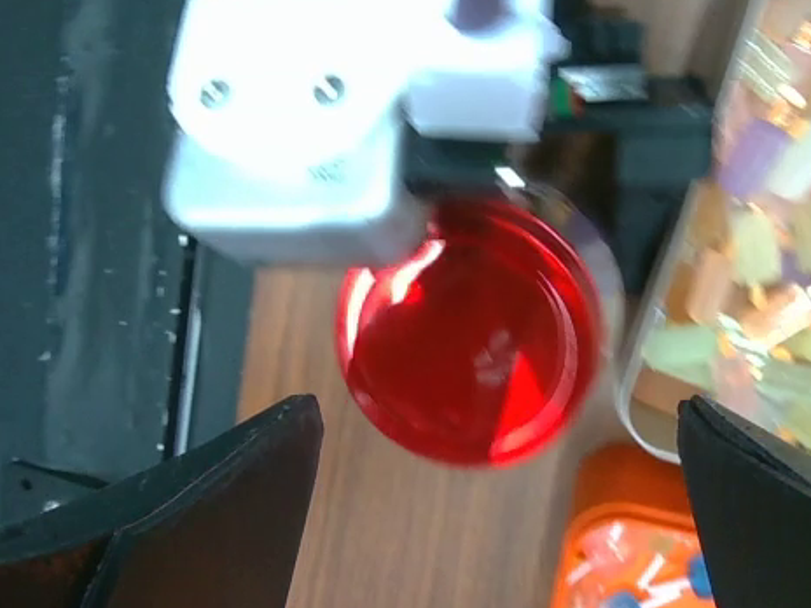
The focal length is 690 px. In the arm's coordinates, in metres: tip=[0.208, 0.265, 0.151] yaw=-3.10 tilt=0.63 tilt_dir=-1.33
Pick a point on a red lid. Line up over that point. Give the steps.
Red lid: at (471, 341)
Going straight down, the gripper lands at: (501, 394)
Gap right in the picture ≈ -0.006 m
Gap up in the picture ≈ 0.012 m
Picture right, in the arm's axes = (cos(yaw), sin(yaw)) = (cos(-3.10), sin(-3.10)) = (-0.999, -0.042)
Picture up, in the arm's axes = (-sin(yaw), cos(yaw)) = (0.042, -0.999)
Move = gap right · picture right + gap up · picture up = -0.006 · (-0.999, -0.042) + 0.012 · (0.042, -0.999) = (0.006, -0.012) m
Target = tip + move = (0.208, 0.265) + (0.006, -0.012) = (0.214, 0.253) m
Length of the move = √(0.006² + (-0.012)²) = 0.013 m
Lined up before moving (within 0.02 m)? 0.013 < 0.02, so yes
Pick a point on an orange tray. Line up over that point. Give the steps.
Orange tray: at (630, 490)
Going straight down, the gripper lands at: (501, 394)
Gap right in the picture ≈ 0.036 m
Gap up in the picture ≈ -0.072 m
Picture right, in the arm's axes = (cos(yaw), sin(yaw)) = (cos(-3.10), sin(-3.10)) = (-0.999, -0.042)
Picture up, in the arm's axes = (-sin(yaw), cos(yaw)) = (0.042, -0.999)
Move = gap right · picture right + gap up · picture up = 0.036 · (-0.999, -0.042) + (-0.072) · (0.042, -0.999) = (-0.039, 0.070) m
Target = tip + move = (0.208, 0.265) + (-0.039, 0.070) = (0.169, 0.335) m
Length of the move = √((-0.039)² + 0.070²) = 0.080 m
Lined up before moving (within 0.02 m)? 0.080 ≥ 0.02, so no
